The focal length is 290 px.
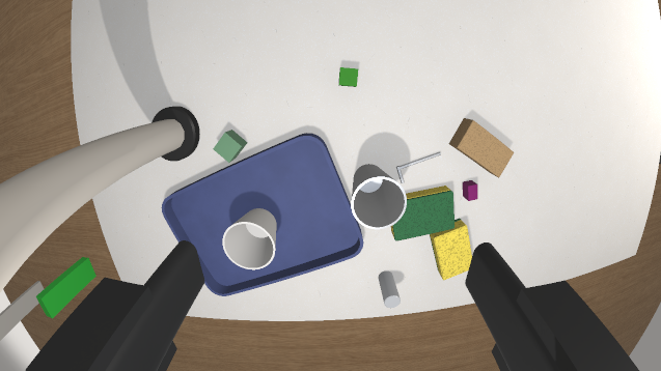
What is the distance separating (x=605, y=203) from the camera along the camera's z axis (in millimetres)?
473

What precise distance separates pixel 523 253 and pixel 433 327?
1.524 meters

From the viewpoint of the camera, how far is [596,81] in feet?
1.287

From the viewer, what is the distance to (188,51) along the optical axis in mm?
395

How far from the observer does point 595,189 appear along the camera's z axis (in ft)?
1.517

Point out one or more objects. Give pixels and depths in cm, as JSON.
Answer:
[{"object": "hex key", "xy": [413, 163], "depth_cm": 44.5}, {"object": "box", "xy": [482, 147], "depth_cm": 40.6}, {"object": "cup", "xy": [377, 198], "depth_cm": 43.7}, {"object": "cube", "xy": [229, 145], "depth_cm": 40.9}, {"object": "sponge", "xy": [425, 213], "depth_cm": 44.3}, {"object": "tray", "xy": [276, 191], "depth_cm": 46.2}]

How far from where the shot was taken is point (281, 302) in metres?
0.535

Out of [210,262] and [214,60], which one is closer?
[214,60]

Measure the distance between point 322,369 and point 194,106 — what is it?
2092mm

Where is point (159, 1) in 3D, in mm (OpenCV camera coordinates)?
(-289, -310, 365)

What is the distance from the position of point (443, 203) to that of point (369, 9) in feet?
1.049

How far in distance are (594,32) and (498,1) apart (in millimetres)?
255

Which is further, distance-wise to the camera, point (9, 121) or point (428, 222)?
point (9, 121)

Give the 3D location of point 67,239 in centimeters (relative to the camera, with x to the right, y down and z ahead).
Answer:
(-202.4, 42.0, 158.2)

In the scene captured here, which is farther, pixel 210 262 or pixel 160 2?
pixel 210 262

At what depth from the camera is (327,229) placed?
1.582ft

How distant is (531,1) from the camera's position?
1.171ft

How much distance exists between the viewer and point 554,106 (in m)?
0.414
